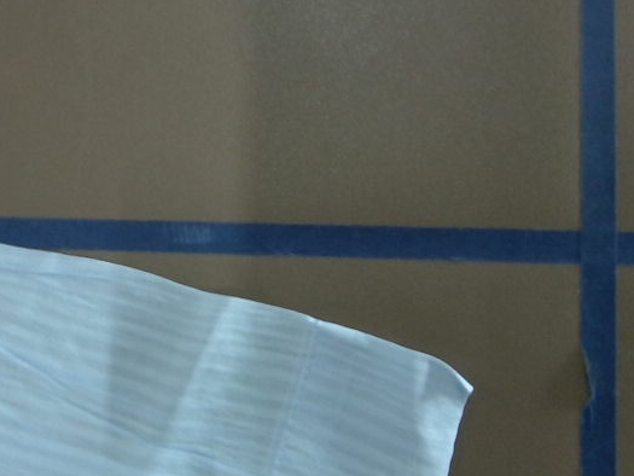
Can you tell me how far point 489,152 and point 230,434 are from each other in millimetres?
116

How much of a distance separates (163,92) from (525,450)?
0.510 feet

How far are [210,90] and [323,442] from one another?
4.51 inches

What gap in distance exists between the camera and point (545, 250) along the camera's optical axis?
0.169 meters

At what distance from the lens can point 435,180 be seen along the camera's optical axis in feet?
0.563

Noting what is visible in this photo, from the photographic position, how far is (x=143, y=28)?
0.180 metres

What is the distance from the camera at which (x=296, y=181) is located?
174mm

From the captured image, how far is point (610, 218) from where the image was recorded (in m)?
0.168

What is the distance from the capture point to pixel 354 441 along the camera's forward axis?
0.166 m

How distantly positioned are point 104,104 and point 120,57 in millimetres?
16

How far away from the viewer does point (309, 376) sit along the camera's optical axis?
16.9 centimetres

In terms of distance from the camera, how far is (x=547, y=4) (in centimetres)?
17.4

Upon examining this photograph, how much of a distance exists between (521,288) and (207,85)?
116 millimetres

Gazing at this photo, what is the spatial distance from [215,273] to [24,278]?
0.061 metres

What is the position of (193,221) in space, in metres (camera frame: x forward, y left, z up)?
(0.175, 0.039, 0.005)

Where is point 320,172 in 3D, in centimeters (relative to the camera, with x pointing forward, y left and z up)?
(17.4, -0.1, 2.1)

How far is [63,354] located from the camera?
17.3 centimetres

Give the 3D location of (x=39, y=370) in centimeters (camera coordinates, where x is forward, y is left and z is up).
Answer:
(17.3, 8.7, -4.1)
